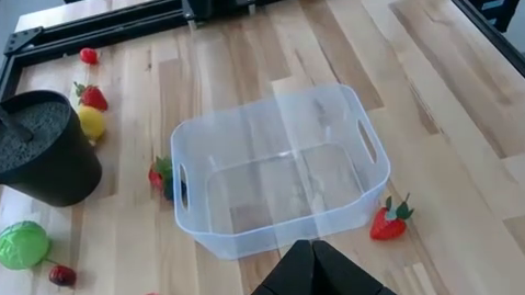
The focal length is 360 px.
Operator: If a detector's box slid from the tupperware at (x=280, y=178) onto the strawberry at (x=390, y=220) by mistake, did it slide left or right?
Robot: Right.
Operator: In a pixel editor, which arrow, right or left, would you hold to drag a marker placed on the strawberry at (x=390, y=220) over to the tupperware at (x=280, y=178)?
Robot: Left.
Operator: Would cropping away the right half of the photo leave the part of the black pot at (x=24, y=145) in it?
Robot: Yes.
